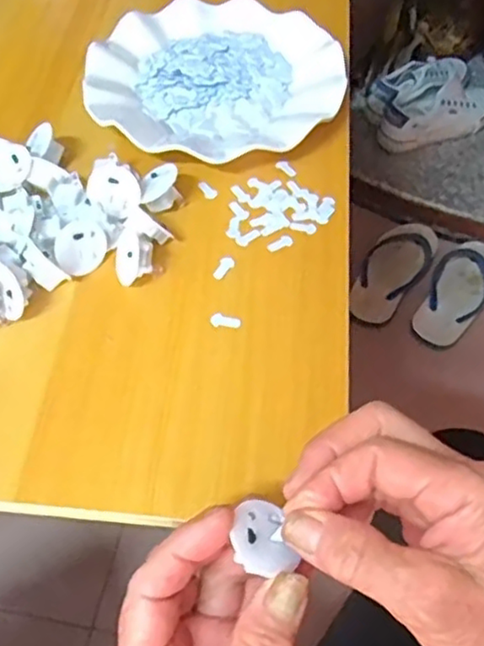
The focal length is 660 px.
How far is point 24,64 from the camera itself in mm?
521

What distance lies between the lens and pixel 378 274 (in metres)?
1.101

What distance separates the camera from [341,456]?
267mm

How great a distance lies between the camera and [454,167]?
120.1cm

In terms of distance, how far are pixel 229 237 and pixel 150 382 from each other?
4.47 inches

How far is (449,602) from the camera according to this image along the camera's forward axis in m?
0.225

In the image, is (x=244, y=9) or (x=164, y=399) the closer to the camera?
(x=164, y=399)

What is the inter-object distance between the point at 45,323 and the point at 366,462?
0.204m

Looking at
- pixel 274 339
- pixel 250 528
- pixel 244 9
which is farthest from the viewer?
pixel 244 9

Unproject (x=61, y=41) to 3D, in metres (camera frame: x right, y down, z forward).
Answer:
(-0.145, -0.226, 0.536)

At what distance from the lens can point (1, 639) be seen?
77.4 cm

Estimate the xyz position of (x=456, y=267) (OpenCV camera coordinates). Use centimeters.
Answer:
(35.5, -9.2, 109.1)

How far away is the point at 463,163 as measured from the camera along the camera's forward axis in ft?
3.971

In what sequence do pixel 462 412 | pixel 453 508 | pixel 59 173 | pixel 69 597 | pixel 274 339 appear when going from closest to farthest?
pixel 453 508 < pixel 274 339 < pixel 59 173 < pixel 69 597 < pixel 462 412

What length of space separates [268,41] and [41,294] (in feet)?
0.931

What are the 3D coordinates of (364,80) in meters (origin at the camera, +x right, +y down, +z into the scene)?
(0.240, -0.475, 1.299)

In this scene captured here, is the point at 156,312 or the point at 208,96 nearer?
the point at 156,312

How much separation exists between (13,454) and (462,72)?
1180 mm

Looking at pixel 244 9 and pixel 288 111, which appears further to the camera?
pixel 244 9

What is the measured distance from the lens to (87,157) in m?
0.457

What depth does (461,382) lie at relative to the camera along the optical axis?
0.990 metres

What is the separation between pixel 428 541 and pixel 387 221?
40.37 inches

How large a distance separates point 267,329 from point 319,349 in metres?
0.031
